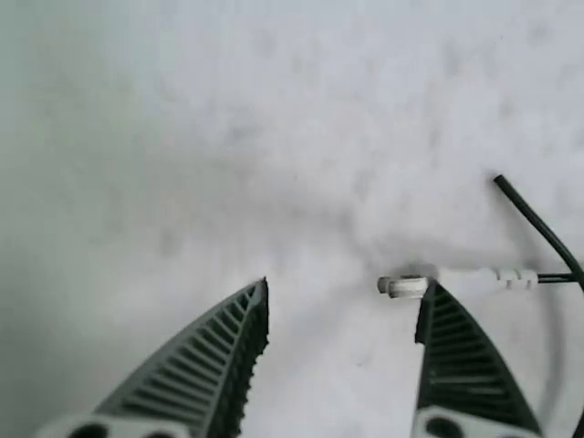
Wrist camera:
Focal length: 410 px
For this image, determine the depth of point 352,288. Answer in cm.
15.5cm
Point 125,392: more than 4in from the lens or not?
no
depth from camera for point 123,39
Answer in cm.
14.7cm
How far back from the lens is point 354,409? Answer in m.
0.162m
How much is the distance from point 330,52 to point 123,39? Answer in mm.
74mm
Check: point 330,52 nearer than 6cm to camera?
no
